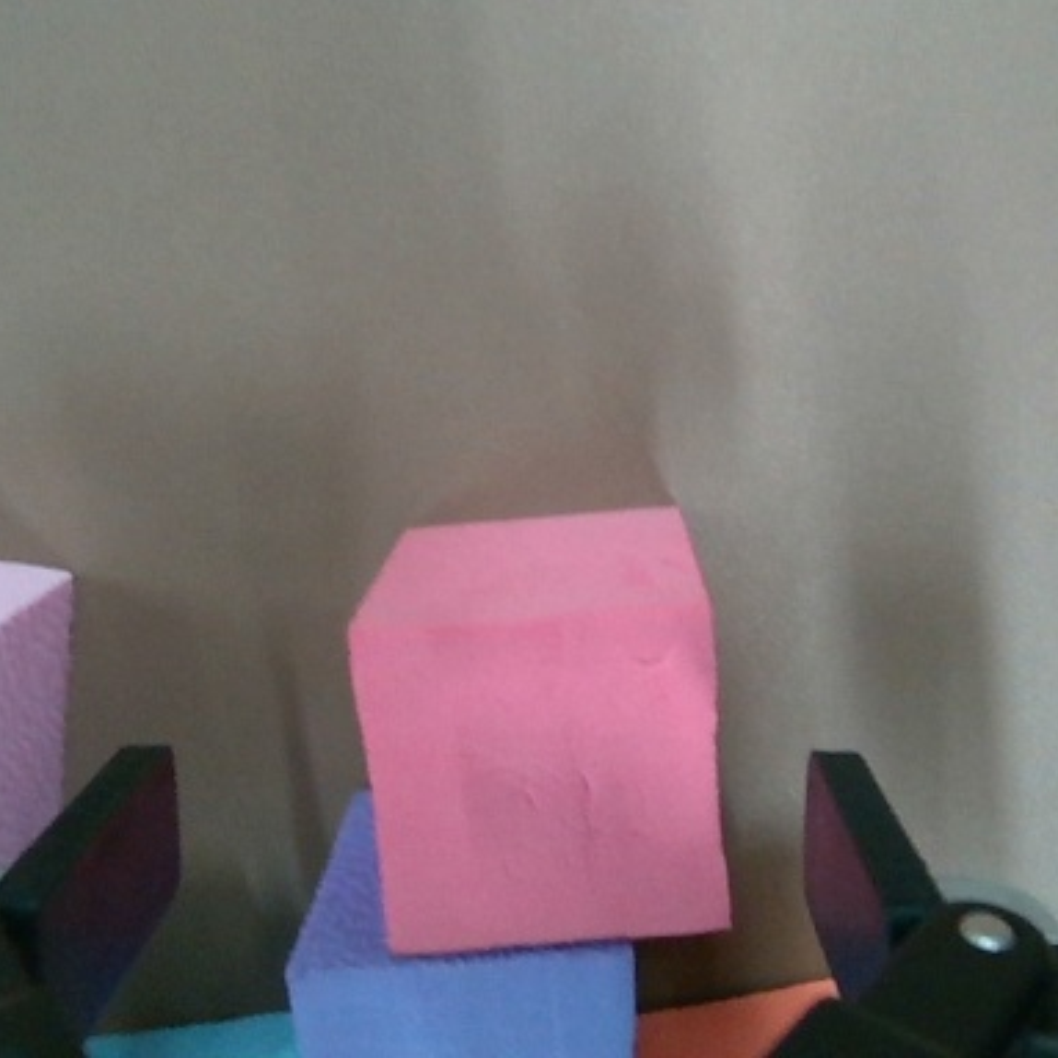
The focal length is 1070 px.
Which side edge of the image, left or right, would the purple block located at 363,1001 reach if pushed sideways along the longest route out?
right

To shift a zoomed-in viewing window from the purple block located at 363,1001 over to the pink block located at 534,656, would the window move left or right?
right

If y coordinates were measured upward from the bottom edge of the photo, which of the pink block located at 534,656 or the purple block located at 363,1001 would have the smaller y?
the purple block

